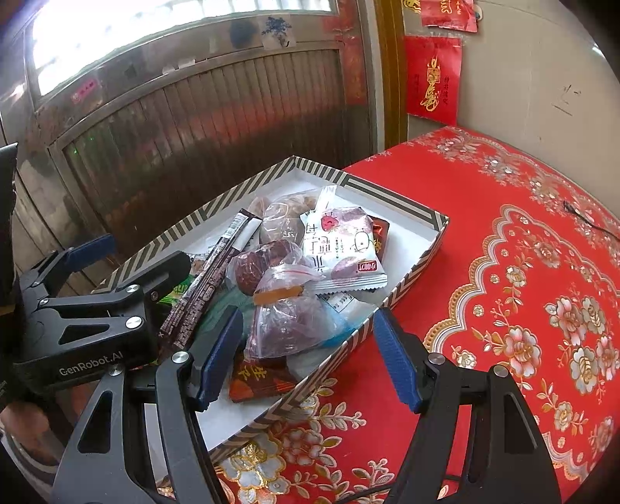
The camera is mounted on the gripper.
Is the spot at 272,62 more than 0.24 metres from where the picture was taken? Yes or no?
yes

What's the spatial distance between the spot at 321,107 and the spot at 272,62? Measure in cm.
17.0 centimetres

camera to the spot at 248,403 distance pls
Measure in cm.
14.4 centimetres

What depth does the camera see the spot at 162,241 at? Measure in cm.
24.2 centimetres

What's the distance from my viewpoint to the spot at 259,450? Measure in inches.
4.7 inches

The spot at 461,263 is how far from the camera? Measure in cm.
19.7 centimetres

